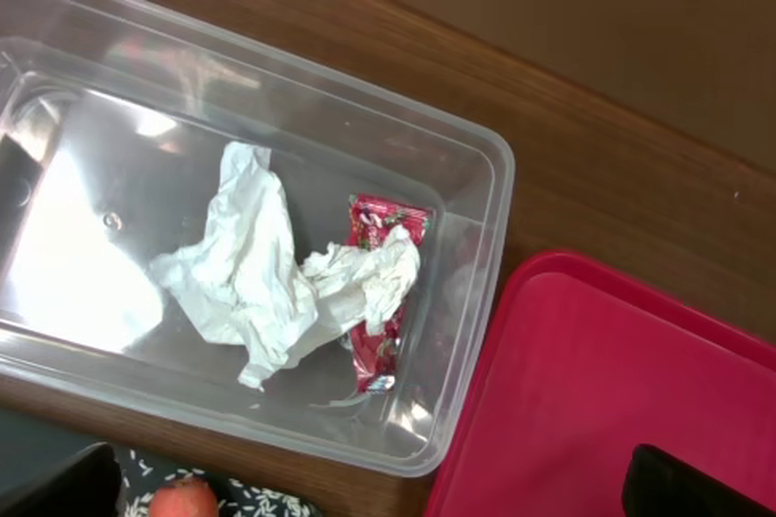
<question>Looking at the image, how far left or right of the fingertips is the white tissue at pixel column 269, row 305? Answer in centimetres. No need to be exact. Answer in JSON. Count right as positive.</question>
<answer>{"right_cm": -6}</answer>
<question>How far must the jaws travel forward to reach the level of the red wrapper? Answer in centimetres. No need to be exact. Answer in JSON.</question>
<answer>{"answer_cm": 26}</answer>
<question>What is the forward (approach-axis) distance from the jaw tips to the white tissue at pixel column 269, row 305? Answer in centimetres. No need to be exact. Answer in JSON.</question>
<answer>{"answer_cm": 20}</answer>
